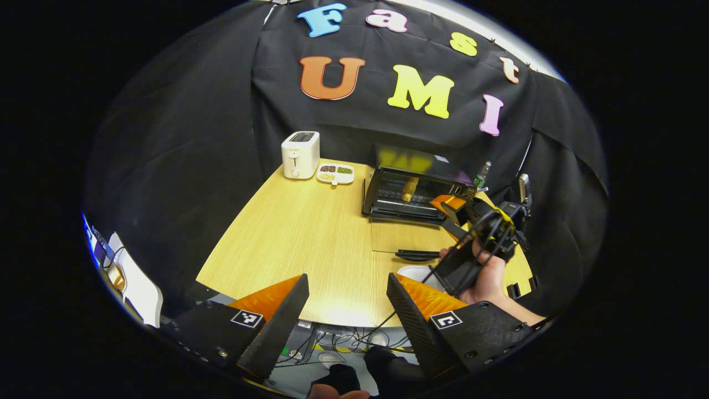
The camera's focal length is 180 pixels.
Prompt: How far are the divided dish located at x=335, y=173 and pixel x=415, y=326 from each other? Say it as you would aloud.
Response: sixty-nine centimetres

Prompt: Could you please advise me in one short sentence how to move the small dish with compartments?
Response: Keep it level and lift it gently so that nothing in its compartments spills.

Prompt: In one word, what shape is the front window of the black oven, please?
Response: Rectangular

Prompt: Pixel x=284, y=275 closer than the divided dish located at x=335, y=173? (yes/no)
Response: yes

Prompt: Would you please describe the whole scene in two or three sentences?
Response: A light wooden table holds several kitchen items, including a white toaster and a black toaster oven, in front of a black curtain decorated with colorful letters. A person's hand is holding a dark device with orange tips on the right side. The two orange and black jaws of a gripper reach in from the bottom of the view.

